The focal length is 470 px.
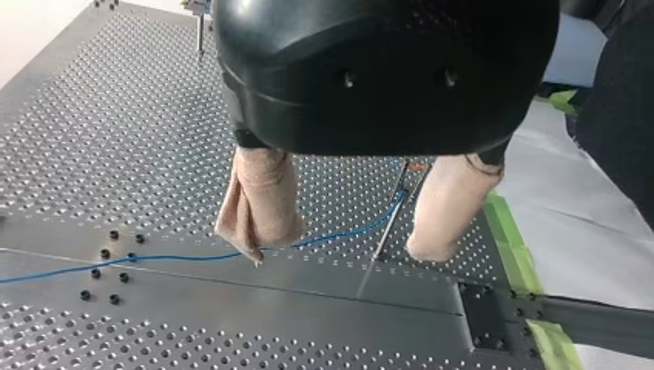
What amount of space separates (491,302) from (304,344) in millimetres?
268

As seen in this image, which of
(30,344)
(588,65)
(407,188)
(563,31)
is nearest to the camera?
(30,344)

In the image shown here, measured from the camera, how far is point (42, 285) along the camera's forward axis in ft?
1.67

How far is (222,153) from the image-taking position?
746 millimetres

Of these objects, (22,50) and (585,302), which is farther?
(22,50)

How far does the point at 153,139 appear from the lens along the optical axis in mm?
731

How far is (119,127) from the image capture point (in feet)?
2.40

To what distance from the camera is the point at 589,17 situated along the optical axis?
144.9 cm

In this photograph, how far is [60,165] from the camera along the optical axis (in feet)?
2.12

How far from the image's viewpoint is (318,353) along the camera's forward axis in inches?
20.66

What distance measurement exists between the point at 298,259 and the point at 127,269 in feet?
0.68

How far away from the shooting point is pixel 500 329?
23.74 inches

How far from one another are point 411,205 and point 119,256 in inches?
16.95

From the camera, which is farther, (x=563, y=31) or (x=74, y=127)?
(x=563, y=31)

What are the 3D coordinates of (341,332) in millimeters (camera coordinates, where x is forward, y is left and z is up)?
(549, -11, -155)

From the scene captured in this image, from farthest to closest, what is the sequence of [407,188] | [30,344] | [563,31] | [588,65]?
[563,31], [588,65], [407,188], [30,344]

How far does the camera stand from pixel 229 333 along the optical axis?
51.5cm

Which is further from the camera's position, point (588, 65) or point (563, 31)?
point (563, 31)

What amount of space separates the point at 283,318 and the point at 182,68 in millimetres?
581

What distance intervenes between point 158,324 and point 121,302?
1.94 inches

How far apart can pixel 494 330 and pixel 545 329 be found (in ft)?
0.26

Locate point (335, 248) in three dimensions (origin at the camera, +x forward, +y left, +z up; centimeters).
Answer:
(64.7, -0.4, -6.8)

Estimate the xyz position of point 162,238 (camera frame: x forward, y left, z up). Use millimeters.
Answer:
(592, 214, -49)
